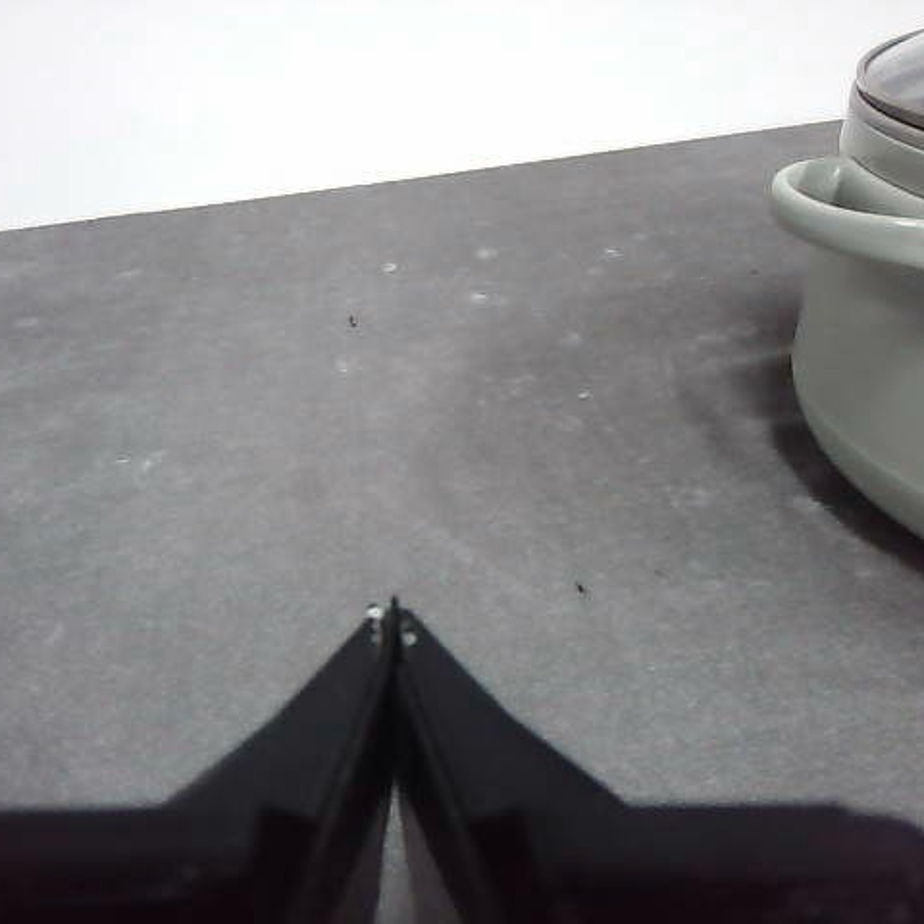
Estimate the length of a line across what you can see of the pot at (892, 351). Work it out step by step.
Physical size ≈ 16.5 cm
Edges: (882, 47), (882, 507)
Size in the image = 507 - 47 = 460 px
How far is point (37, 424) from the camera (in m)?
0.46
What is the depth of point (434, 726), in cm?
9.3
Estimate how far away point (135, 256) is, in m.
0.66
